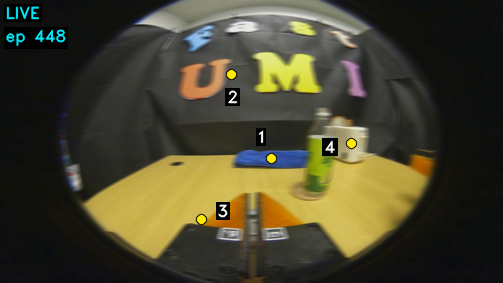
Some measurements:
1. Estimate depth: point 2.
About 56.9 cm from the camera.
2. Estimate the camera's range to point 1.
Its depth is about 43.8 cm.
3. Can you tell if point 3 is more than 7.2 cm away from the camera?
yes
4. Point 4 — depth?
36.2 cm.
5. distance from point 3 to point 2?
Just about 69.5 cm.
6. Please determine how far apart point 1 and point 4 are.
Roughly 31.8 cm.
